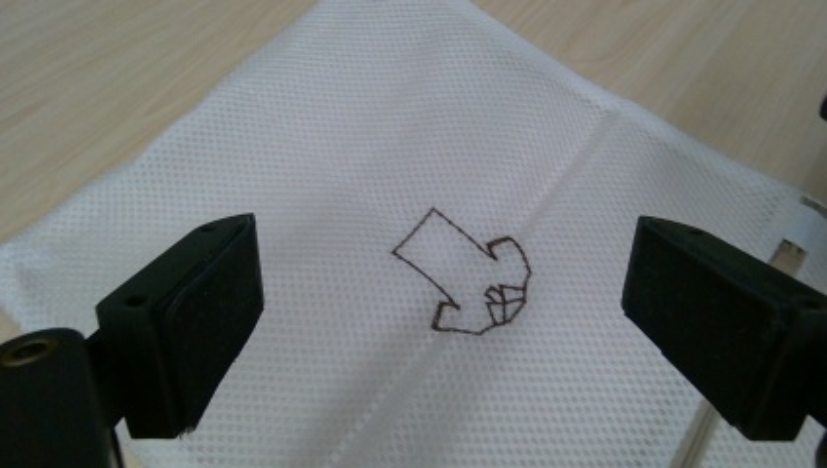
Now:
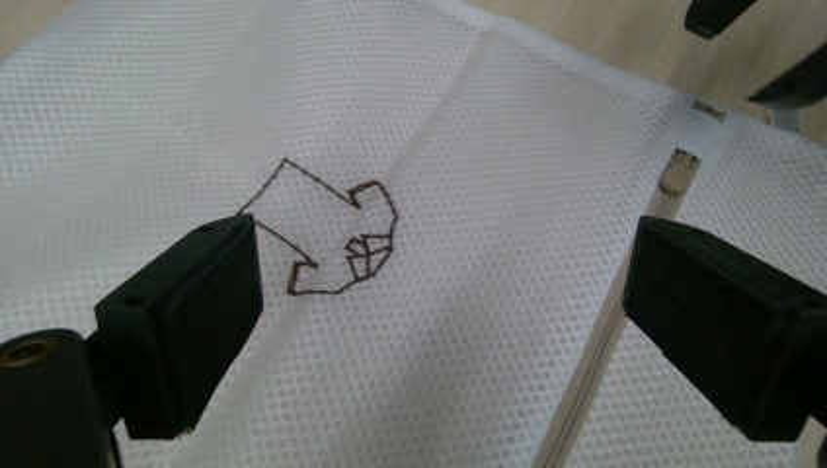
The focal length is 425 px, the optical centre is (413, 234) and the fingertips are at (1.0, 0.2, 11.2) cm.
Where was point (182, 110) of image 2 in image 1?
[342, 152]
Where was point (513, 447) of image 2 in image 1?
out of view
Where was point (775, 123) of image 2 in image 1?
out of view
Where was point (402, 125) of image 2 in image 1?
[533, 189]
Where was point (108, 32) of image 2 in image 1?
[285, 79]
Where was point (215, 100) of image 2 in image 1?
[372, 148]
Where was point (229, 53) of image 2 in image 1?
[384, 107]
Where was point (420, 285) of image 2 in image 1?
[549, 336]
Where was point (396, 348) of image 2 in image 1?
[527, 389]
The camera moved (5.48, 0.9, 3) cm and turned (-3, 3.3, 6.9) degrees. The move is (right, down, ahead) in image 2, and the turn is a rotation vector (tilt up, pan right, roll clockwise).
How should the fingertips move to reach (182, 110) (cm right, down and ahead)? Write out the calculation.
In image 1: (342, 152)
Lens distortion: small
Corrected for the turn = (342, 152) rotated by (3, -3.3, -6.9) degrees = (305, 138)
Disparity in x = 305 - 182 = 123 px
Pixels from centre = 305 - 413 = -108 px
Depth = (focal length * move right - pixels from centre * move ahead) / disparity = (425 * 5.48 - (-108) * 3) / 123 = (2329 - (-324)) / 123 = 2653 / 123 = 21.6 cm
Right of the camera: about -11.9 cm
Down from the camera: about -6.4 cm
From the fingertips = (right, down, depth) - fingertips = (-11.9, -6.4, 21.6) - (1.0, 0.2, 11.2) = (-12.9, -6.6, 10.4) cm
Would closing now pinch that exact spot? no
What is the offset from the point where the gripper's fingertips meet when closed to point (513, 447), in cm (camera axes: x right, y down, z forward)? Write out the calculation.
In image 1: out of view, so can't triangulate
Depth: about 15.4 cm
Right of the camera = (x - centre x) * depth / focal length = (513 - 413) * 15.4 / 425 = 3.6 cm
Down from the camera = (y - centre y) * depth / focal length = (447 - 234) * 15.4 / 425 = 7.7 cm
From the fingertips = (right, down, depth) - fingertips = (3.6, 7.7, 15.4) - (1.0, 0.2, 11.2) = (2.6, 7.5, 4.2) cm
Would closing now pinch that exact spot? no
